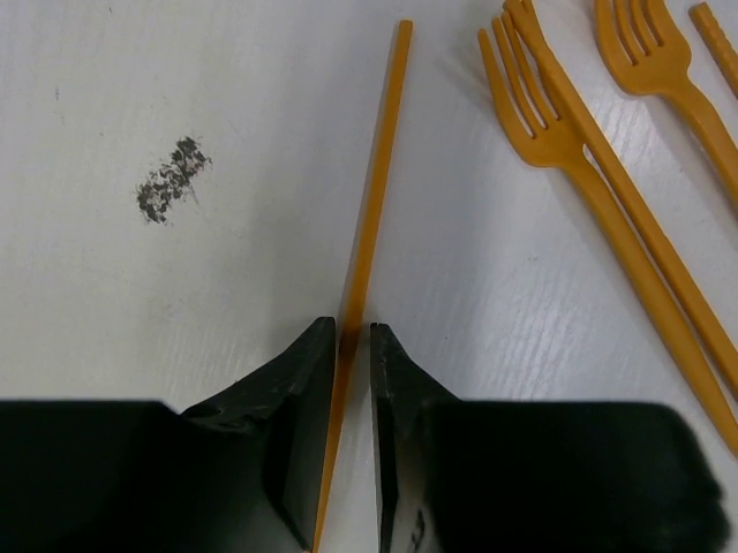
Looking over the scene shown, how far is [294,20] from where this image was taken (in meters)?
0.136

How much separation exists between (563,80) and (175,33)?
0.117 metres

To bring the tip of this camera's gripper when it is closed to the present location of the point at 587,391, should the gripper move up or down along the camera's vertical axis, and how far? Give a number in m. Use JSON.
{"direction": "down", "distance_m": 0.022}

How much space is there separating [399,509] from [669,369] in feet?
0.449

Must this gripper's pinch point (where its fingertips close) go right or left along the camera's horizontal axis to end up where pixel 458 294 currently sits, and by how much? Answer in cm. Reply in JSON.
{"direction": "right", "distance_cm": 3.6}

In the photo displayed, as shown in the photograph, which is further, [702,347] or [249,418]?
[702,347]

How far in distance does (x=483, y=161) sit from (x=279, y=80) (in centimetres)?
6.9

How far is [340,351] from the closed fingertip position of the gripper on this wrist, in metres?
0.009

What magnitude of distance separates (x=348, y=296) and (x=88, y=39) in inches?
4.39

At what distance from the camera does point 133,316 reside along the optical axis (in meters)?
0.150

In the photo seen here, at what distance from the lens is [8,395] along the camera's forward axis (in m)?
0.153

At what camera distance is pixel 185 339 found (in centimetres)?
15.1

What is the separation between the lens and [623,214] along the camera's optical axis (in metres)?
0.143

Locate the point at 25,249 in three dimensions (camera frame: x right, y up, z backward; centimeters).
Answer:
(-11.1, 1.0, -14.5)

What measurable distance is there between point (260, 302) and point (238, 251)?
18 mm

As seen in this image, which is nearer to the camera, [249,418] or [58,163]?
[249,418]

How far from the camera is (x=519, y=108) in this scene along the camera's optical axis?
140 mm

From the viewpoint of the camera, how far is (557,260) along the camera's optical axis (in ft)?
0.492

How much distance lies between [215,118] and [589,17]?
119mm

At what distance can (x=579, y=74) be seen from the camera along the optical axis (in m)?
0.140

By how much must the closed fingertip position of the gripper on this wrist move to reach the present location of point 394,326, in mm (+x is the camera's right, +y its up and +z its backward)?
(15, 1, -3)

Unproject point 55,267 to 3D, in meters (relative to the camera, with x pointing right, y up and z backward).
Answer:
(-0.102, 0.004, -0.146)

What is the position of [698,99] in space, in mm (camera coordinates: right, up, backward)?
(103, 57, -140)

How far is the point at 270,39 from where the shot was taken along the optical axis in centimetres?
13.7
